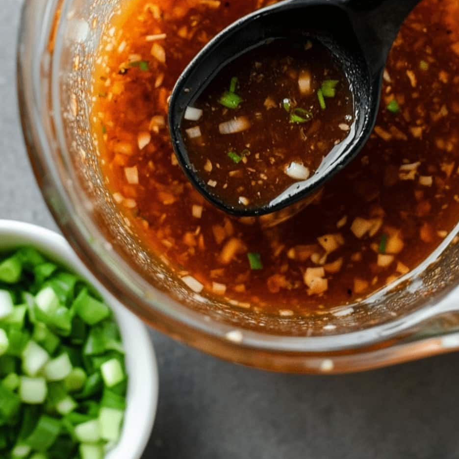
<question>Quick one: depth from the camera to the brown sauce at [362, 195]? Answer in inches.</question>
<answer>10.9 inches</answer>
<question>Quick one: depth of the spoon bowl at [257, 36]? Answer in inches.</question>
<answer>10.4 inches</answer>
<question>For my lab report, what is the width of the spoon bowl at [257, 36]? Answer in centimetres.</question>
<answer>4.0 centimetres</answer>
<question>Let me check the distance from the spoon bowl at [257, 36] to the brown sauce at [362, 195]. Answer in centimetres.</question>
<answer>4.5 centimetres</answer>
